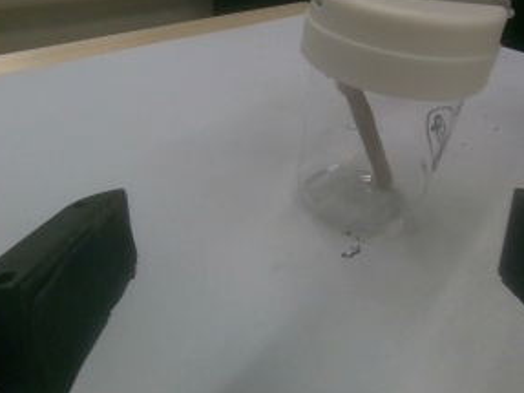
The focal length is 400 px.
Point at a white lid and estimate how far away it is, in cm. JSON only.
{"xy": [400, 46], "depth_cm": 14.1}
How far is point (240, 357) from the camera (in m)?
0.155
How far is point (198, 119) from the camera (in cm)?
29.3
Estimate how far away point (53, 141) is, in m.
0.255
